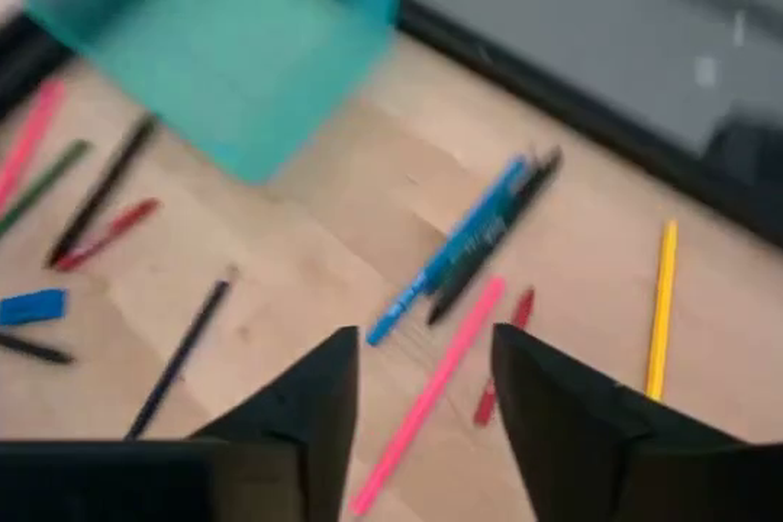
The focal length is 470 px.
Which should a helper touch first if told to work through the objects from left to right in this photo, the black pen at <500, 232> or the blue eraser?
The blue eraser
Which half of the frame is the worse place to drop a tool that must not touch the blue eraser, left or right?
Left
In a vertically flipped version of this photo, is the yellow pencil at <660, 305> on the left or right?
Right
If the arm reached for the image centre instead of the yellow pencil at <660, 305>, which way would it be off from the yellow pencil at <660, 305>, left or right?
Left
